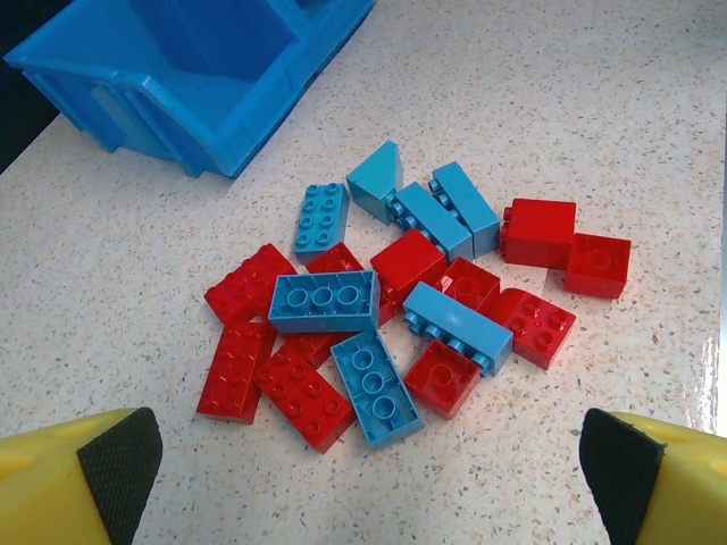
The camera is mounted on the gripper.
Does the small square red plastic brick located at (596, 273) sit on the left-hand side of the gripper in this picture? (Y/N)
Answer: N
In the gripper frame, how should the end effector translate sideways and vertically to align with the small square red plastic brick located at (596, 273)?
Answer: right: 0.133 metres and down: 0.045 metres
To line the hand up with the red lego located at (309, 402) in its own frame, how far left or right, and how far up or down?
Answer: left: 0.036 metres and down: 0.115 metres
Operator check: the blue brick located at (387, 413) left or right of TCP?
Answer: right
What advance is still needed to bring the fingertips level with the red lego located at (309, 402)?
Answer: ~0.130 metres
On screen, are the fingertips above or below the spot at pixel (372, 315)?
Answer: below
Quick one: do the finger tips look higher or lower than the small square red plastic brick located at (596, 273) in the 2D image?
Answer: lower
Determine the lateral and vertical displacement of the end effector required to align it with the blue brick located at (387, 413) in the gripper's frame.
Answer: right: 0.010 metres and down: 0.114 metres
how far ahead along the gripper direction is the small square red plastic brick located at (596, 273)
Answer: ~0.164 metres
